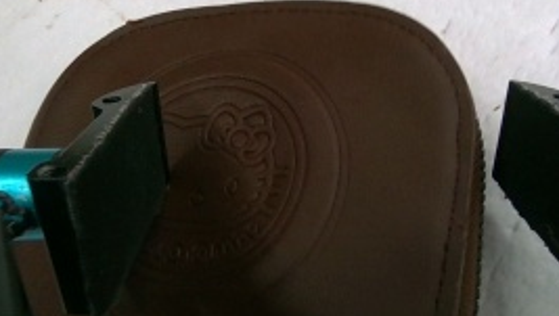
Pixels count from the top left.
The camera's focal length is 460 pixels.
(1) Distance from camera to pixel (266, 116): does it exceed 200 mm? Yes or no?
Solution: No
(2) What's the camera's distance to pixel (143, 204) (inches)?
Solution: ~3.6 in
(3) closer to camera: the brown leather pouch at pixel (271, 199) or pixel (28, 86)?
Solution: The brown leather pouch at pixel (271, 199)
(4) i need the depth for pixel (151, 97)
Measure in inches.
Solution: ~3.7 in
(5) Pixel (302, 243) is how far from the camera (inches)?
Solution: ~3.5 in
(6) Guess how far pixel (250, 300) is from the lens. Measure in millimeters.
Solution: ~88 mm
